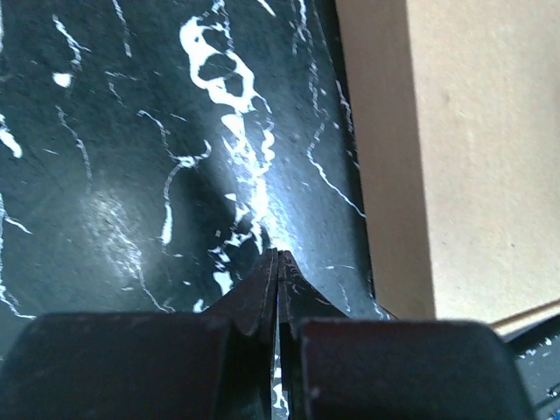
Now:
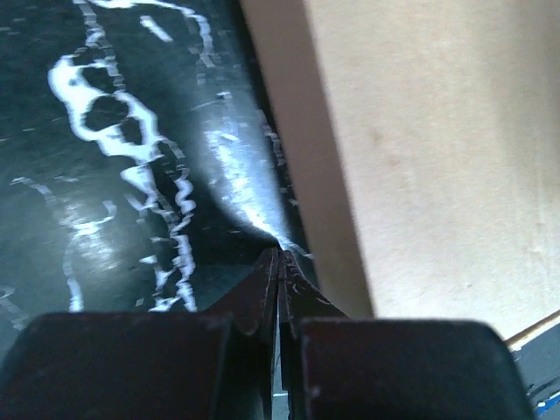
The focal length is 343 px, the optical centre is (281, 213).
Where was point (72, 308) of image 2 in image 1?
[164, 230]
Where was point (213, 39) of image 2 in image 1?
[307, 18]
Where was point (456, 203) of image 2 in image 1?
[506, 166]
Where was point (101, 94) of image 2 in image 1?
[215, 51]
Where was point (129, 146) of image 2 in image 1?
[231, 97]
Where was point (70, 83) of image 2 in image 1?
[195, 39]
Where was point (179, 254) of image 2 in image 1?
[257, 195]
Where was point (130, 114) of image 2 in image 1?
[235, 70]
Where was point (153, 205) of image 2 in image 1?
[242, 149]
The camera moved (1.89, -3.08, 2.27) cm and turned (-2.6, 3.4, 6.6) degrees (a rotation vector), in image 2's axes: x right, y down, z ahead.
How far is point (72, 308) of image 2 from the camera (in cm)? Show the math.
Match in image 1: (164, 230)
Lens distortion: small
With the camera's turn undone = (164, 230) rotated by (2.6, -3.4, -6.6) degrees = (143, 229)
Parallax in y = 229 - 308 = -79 px
Pixels from centre = 229 - 213 = 16 px
Depth = (focal length * move down - pixels from centre * move ahead) / parallax = (343 * (-3.08) - 16 * 2.27) / (-79) = (-1056.44 - 36.32) / (-79) = -1092.76 / (-79) = 13.8 cm
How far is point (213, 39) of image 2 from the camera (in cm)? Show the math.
Match in image 1: (307, 18)
Lens distortion: small
With the camera's turn undone = (307, 18) rotated by (2.6, -3.4, -6.6) degrees = (263, -4)
Parallax in x = 263 - 213 = 50 px
Pixels from centre = 263 - 281 = -18 px
Depth = (focal length * move right - pixels from centre * move ahead) / parallax = (343 * 1.89 - (-18) * 2.27) / 50 = (648.27 - (-40.86)) / 50 = 689.13 / 50 = 13.8 cm
